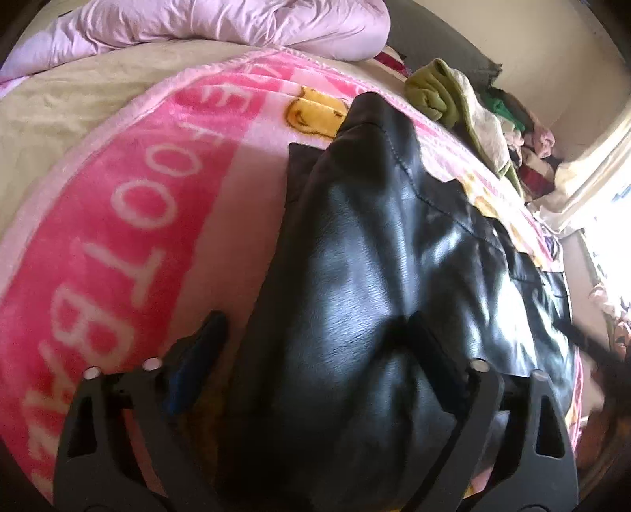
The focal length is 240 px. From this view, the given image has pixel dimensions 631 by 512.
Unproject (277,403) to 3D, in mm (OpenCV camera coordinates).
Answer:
(-13, 50, 68)

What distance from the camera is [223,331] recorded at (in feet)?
0.318

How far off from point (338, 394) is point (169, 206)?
0.124 metres

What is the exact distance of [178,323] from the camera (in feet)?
0.306

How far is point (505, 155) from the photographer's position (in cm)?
64.7

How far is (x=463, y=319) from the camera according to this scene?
0.407 feet

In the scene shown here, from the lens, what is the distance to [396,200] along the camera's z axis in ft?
0.368

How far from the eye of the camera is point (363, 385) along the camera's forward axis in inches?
3.35

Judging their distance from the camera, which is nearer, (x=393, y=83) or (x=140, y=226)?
(x=140, y=226)

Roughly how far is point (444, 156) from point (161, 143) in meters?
0.422

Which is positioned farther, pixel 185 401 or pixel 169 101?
pixel 169 101

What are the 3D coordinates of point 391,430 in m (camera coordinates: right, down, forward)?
(0.033, 0.078, 0.080)

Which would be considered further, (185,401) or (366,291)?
(366,291)

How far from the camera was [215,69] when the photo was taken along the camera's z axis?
0.227 metres

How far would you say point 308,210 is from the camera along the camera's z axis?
10.0 cm

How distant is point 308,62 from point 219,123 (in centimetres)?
36.1

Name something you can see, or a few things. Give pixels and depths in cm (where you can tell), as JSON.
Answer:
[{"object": "pink cartoon blanket", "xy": [130, 220], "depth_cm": 10.1}, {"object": "crumpled lilac quilt", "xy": [221, 19]}, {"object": "black leather garment", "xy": [375, 299], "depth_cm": 9.9}]

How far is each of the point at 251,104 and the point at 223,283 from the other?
18.5 cm
